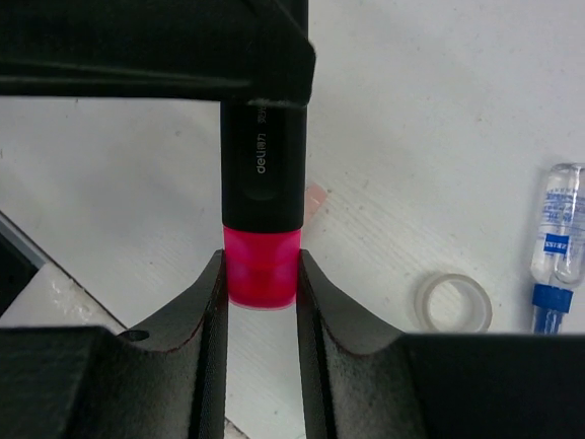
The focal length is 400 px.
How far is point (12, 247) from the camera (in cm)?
32.2
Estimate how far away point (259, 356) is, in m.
0.31
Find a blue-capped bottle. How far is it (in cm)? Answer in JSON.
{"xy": [559, 253], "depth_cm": 27.6}
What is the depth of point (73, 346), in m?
0.04
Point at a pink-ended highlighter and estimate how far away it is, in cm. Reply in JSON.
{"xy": [262, 138], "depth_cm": 12.0}
